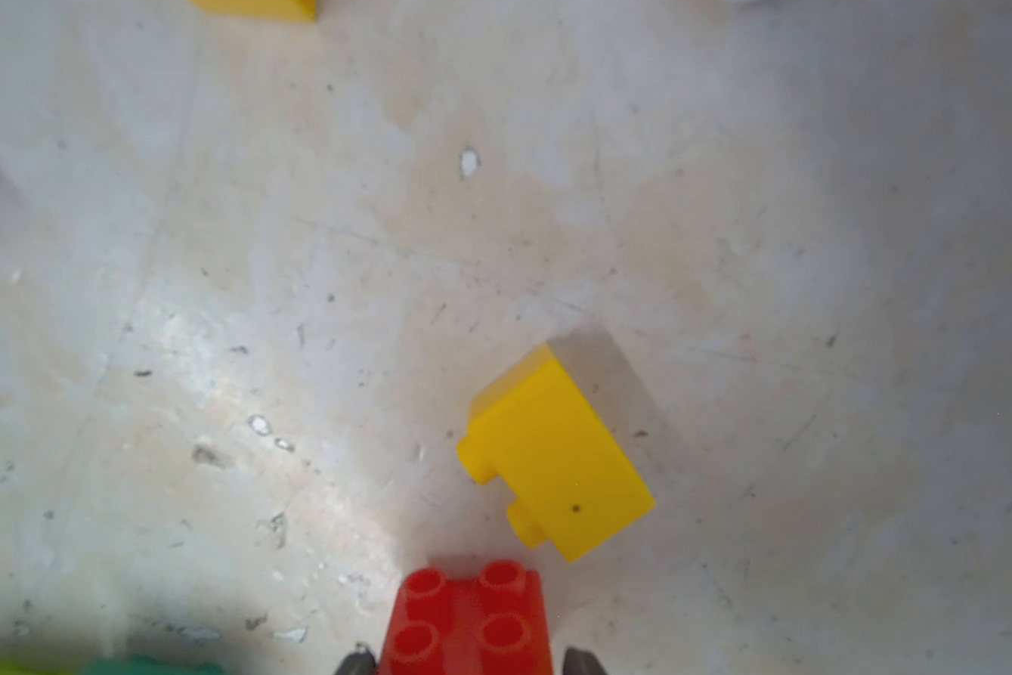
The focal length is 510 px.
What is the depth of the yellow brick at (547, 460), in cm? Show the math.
True size: about 2.0 cm
Edges: (510, 488), (602, 422)
Size in the image = sqrt((602 - 510)^2 + (488 - 422)^2) = 113 px
Depth = focal length * true size / size in the image = 510 * 2.0 / 113 = 9.0 cm
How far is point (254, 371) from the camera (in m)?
0.104
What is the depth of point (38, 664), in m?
0.125
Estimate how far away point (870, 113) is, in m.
0.088
